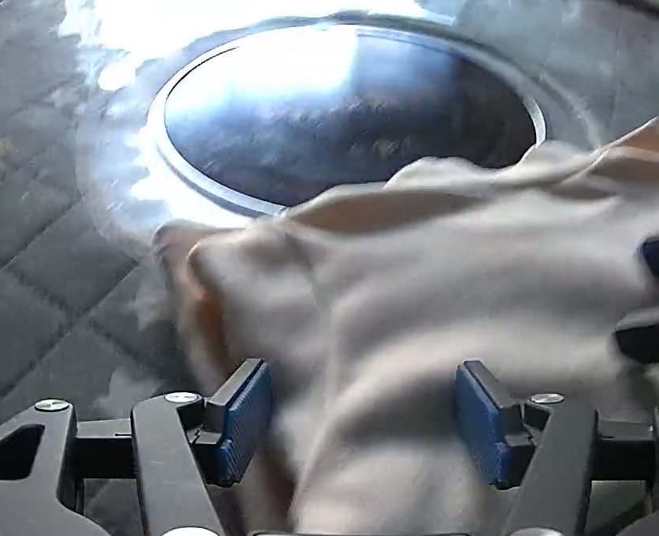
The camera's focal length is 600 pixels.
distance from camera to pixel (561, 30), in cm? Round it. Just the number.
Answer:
46
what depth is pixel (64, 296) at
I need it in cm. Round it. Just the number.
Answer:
22
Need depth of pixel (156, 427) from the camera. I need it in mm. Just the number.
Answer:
96
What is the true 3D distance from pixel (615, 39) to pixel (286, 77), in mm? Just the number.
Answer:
309
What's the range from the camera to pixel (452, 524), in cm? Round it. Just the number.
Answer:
14
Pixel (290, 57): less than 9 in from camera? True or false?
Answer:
false
